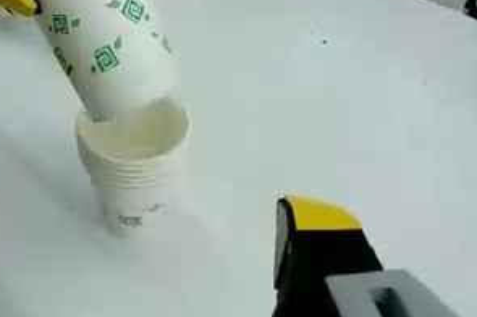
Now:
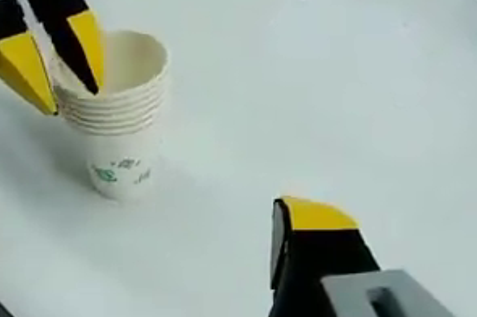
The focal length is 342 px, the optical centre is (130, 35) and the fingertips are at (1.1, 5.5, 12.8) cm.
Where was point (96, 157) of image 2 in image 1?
[110, 204]
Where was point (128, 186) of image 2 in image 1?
[139, 231]
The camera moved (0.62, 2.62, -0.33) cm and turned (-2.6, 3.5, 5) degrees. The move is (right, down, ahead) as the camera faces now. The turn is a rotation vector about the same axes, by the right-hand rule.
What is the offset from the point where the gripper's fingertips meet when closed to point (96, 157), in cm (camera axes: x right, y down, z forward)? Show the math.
Match in image 1: (110, 204)
Lens distortion: too large to triangulate
Estimated depth: about 21.5 cm
Right of the camera: about -2.3 cm
Down from the camera: about 8.1 cm
Offset = (right, down, depth) - fingertips = (-2.3, 8.1, 21.5) - (1.1, 5.5, 12.8) = (-3.4, 2.6, 8.7) cm
Between the fingers? no
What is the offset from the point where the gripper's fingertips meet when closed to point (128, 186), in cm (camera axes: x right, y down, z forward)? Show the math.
Match in image 1: (139, 231)
Lens distortion: too large to triangulate
Estimated depth: about 23.1 cm
Right of the camera: about -0.1 cm
Down from the camera: about 11.0 cm
Offset = (right, down, depth) - fingertips = (-0.1, 11.0, 23.1) - (1.1, 5.5, 12.8) = (-1.2, 5.5, 10.3) cm
Between the fingers? no
